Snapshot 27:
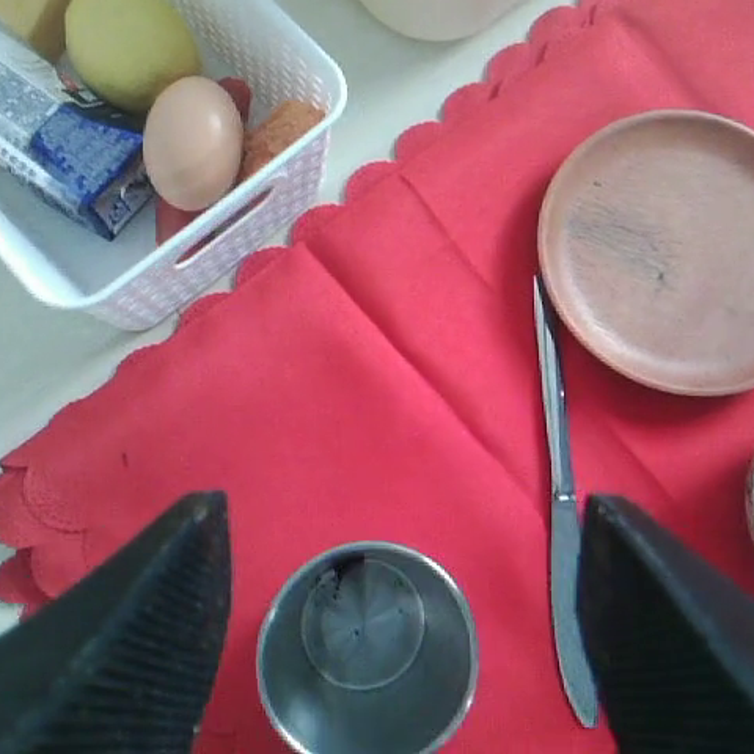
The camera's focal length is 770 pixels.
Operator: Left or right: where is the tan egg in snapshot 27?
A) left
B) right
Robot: A
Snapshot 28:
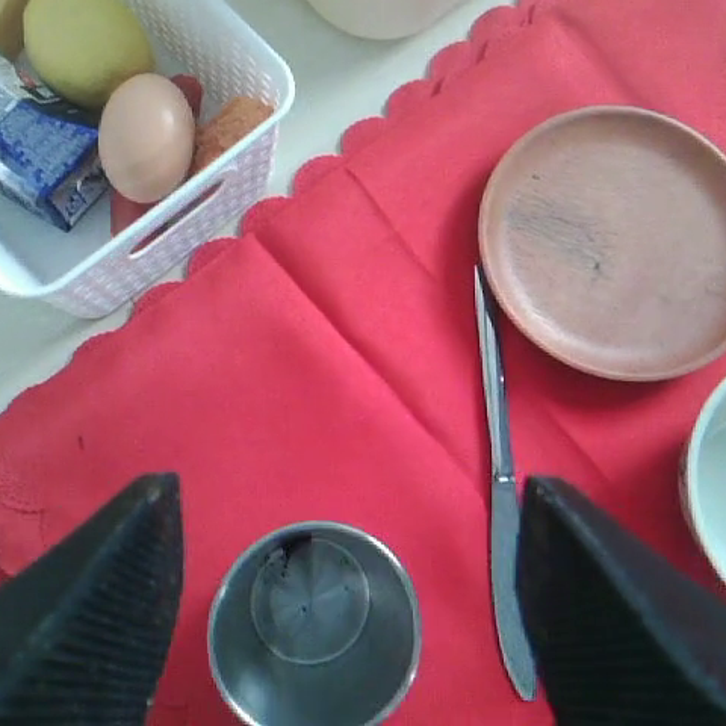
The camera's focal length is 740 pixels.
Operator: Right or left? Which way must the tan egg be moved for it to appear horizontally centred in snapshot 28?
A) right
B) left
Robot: A
